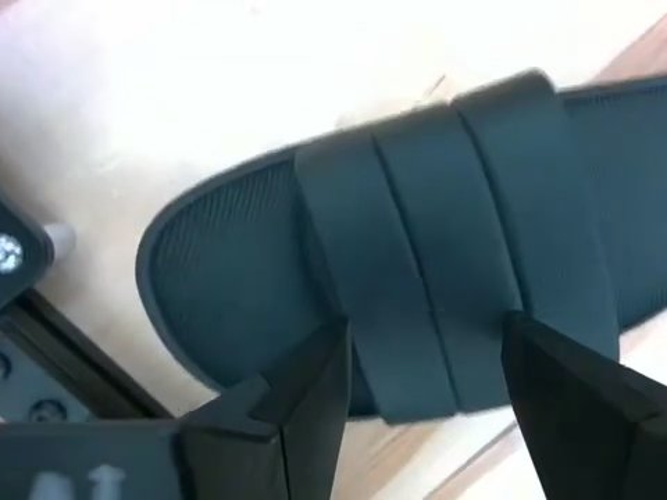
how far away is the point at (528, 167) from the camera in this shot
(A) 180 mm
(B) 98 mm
B
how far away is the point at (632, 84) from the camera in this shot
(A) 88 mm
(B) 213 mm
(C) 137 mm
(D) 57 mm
C
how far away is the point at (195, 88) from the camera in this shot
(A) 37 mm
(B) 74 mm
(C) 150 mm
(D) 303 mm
C
